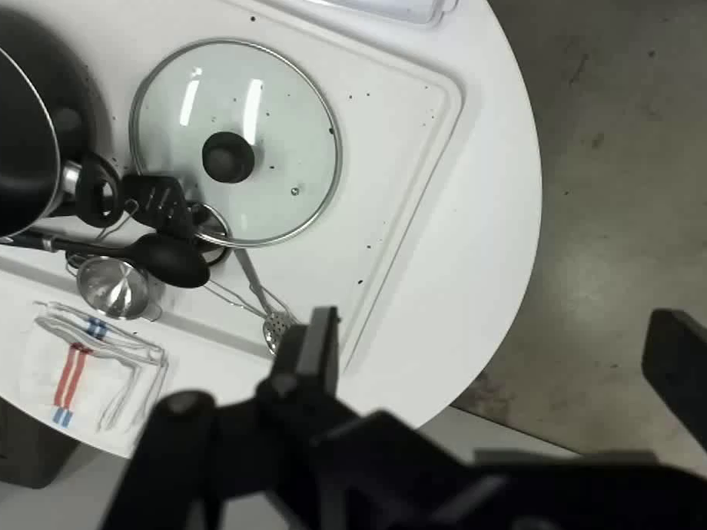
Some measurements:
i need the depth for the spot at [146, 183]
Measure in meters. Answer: 0.672
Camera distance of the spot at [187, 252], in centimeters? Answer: 68.5
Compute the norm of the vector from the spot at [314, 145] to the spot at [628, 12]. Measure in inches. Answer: 37.8
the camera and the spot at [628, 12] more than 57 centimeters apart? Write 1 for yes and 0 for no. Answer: 1
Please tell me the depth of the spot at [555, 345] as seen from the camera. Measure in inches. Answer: 64.1
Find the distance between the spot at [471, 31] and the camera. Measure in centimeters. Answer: 57.7
